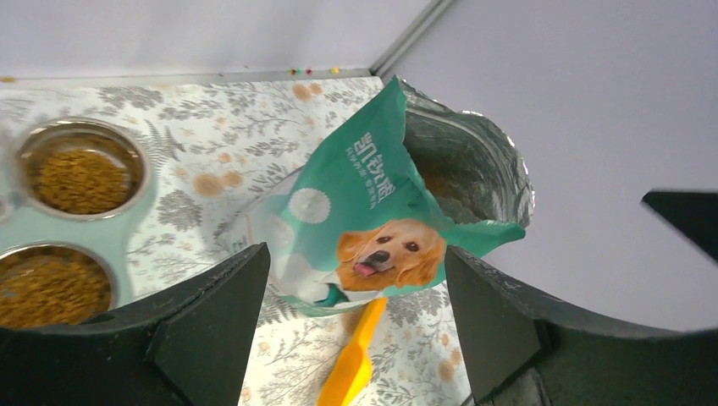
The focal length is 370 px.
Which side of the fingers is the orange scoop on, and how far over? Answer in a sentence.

Laterally, the orange scoop lies away from the gripper tips by 1.3 centimetres to the left.

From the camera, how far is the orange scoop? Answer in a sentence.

In this image, the depth of the orange scoop is roughly 51.1 centimetres.

